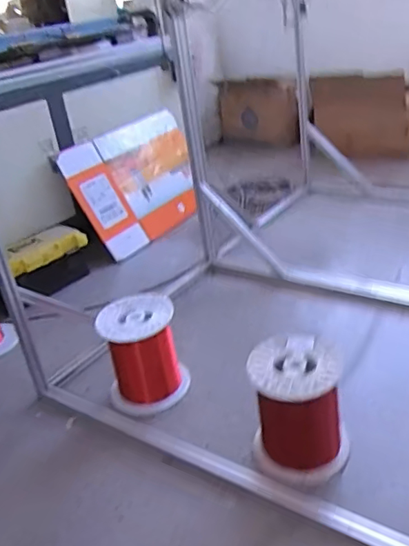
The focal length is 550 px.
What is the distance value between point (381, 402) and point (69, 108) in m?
1.555

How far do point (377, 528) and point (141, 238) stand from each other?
149.4cm

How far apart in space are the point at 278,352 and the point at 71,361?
672 mm

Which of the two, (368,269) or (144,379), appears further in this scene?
(368,269)

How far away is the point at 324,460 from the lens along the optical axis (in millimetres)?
1146

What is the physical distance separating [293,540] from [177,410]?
45.5cm

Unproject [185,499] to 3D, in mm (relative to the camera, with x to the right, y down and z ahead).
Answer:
(-40, 467, 1137)

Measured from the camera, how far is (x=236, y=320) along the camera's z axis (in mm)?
1866

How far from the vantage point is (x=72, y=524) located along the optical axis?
3.697ft

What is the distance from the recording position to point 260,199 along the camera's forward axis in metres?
2.489

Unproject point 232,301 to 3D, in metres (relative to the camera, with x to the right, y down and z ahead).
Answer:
(0.097, 0.101, 1.917)

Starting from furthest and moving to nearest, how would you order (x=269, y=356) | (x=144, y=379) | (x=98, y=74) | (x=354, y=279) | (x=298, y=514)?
(x=98, y=74) → (x=354, y=279) → (x=144, y=379) → (x=269, y=356) → (x=298, y=514)

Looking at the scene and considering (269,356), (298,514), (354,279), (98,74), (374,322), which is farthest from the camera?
(98,74)

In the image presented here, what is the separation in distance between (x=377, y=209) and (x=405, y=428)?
1.351 metres

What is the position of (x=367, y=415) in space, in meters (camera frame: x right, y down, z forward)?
(0.392, 0.342, 1.310)

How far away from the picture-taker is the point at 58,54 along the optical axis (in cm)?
213.7

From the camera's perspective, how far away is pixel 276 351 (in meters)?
1.170

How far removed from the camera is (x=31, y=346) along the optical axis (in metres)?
1.512

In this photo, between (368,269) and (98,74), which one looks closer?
(368,269)

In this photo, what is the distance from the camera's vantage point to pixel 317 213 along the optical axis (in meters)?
2.453

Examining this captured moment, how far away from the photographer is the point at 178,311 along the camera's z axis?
6.503ft

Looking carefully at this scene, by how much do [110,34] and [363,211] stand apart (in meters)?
1.359

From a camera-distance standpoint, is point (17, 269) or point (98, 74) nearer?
point (17, 269)
